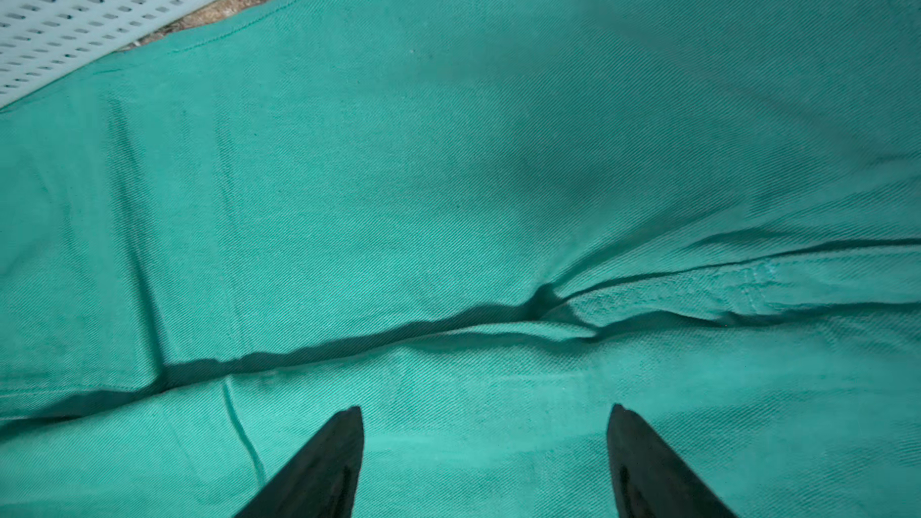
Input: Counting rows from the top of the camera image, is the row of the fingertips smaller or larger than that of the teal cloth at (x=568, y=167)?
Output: The row number is larger for the fingertips.
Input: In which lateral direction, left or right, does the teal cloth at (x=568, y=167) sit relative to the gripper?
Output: My answer: right.
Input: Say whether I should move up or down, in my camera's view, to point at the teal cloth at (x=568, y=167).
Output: Go up to aim at the teal cloth at (x=568, y=167).
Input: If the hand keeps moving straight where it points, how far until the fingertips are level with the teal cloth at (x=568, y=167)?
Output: About 4.6 inches along the axis.
